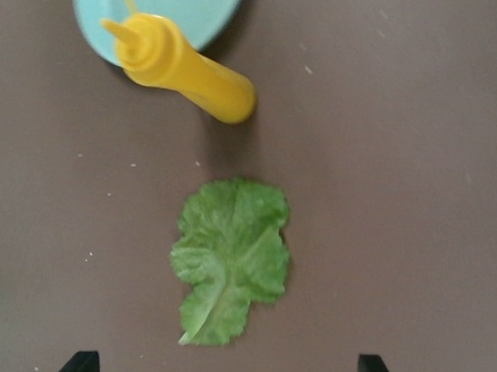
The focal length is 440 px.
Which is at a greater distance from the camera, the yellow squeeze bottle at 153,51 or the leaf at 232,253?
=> The leaf.
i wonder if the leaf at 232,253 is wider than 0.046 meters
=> Yes.
